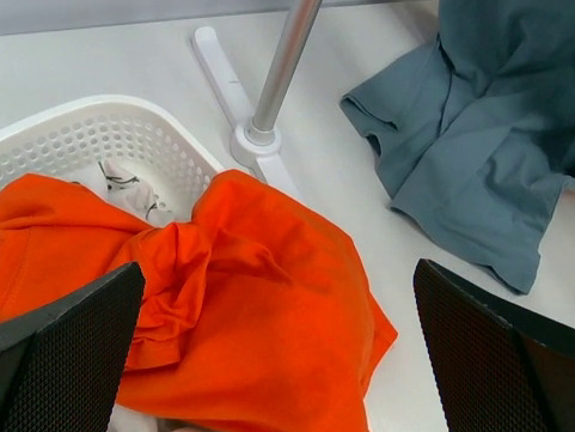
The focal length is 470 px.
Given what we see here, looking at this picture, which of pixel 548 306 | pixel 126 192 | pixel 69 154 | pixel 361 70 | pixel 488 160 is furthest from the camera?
pixel 361 70

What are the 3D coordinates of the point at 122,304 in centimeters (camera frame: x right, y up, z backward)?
(-4.7, -2.5, -13.1)

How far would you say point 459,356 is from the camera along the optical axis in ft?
0.374

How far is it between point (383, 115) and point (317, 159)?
4.64 inches

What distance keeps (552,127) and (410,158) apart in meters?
0.198

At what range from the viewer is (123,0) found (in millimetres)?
597

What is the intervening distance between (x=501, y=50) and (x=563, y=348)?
660mm

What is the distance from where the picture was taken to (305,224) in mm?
388

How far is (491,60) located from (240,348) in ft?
1.806

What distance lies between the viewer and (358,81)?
641 mm

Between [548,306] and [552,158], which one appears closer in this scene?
[548,306]

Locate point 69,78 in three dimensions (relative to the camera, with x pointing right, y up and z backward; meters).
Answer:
(-0.257, 0.162, -0.545)

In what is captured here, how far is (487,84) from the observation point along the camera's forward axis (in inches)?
25.96

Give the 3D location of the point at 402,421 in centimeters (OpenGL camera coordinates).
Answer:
(10.4, -18.7, -42.4)

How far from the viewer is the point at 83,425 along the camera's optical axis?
10.5 centimetres

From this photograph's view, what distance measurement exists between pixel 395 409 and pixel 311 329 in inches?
6.24

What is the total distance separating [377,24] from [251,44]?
210mm

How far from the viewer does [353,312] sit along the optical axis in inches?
13.94

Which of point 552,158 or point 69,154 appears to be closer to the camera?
point 69,154

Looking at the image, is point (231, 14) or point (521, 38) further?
point (231, 14)

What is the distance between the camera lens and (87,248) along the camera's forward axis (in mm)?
331

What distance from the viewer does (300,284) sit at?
34.3 centimetres

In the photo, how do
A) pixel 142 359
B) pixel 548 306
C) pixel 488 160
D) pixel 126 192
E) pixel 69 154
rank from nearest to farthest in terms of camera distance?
pixel 142 359 → pixel 126 192 → pixel 69 154 → pixel 548 306 → pixel 488 160
